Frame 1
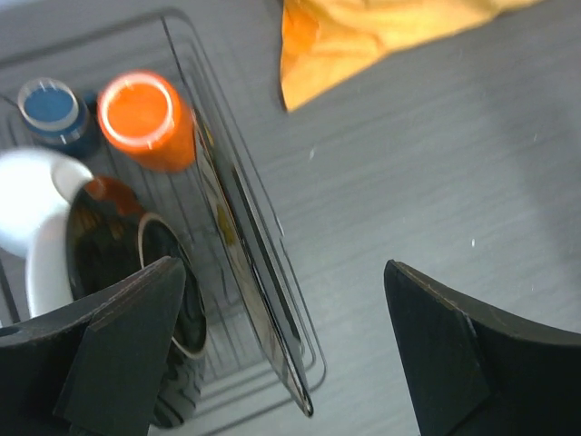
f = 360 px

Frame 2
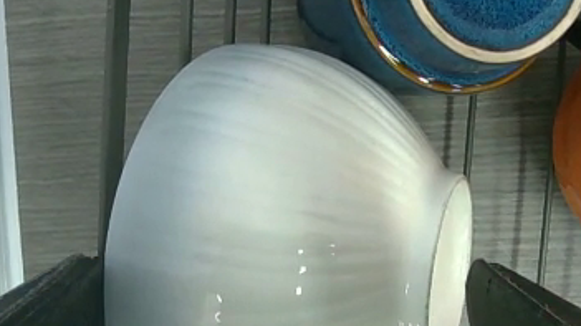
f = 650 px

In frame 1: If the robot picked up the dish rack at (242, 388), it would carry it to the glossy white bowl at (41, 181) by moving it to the left in the frame.
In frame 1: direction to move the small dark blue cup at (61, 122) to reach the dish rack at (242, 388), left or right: right
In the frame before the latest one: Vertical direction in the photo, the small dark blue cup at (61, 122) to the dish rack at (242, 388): down.
